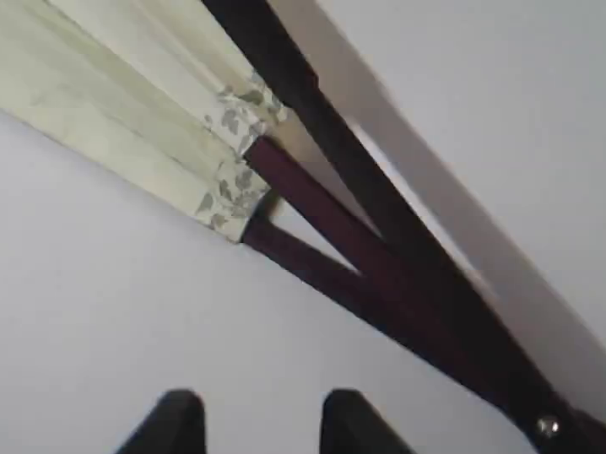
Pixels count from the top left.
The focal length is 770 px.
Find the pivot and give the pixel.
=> (547, 426)
